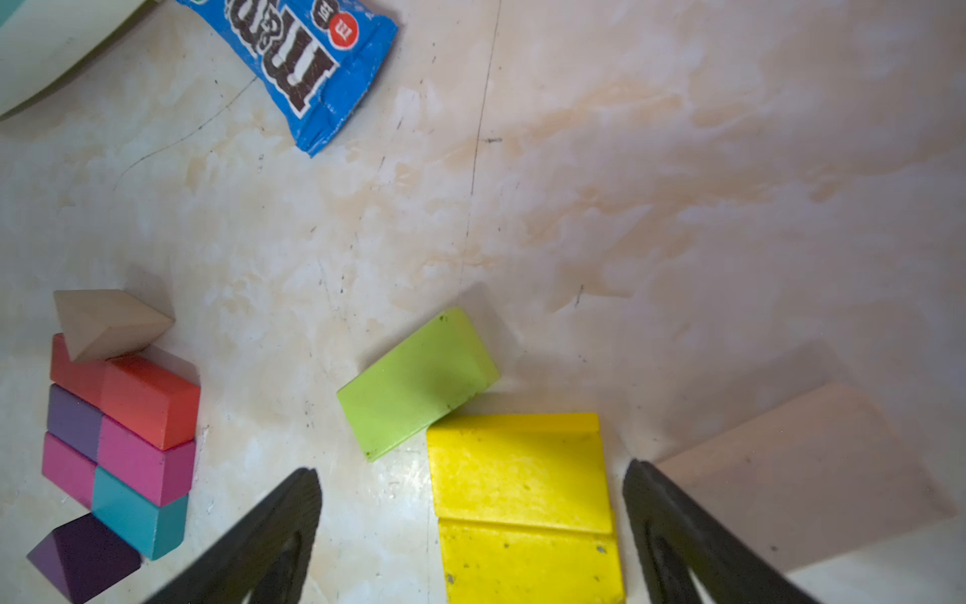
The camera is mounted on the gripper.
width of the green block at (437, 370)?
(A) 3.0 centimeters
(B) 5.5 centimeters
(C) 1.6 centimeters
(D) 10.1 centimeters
A
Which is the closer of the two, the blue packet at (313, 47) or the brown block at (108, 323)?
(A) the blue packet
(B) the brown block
A
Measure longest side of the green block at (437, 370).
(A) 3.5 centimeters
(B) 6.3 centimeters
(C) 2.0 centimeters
B
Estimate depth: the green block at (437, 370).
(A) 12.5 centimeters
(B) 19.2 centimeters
A
